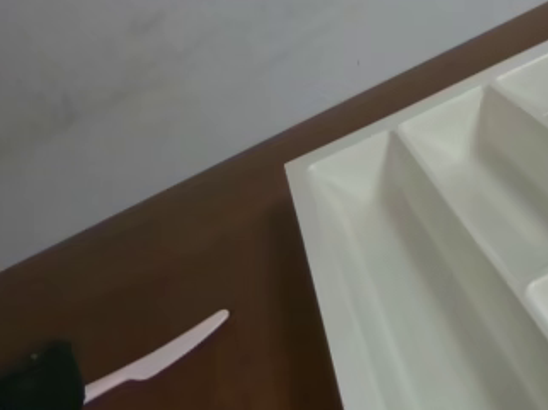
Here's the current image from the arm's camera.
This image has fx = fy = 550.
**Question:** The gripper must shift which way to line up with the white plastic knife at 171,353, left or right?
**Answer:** Left.

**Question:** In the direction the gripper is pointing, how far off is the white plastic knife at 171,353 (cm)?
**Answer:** 22.1 cm.

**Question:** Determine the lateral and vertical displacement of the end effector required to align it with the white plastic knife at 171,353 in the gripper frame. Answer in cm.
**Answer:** 12.3 cm to the left, 21.5 cm down.

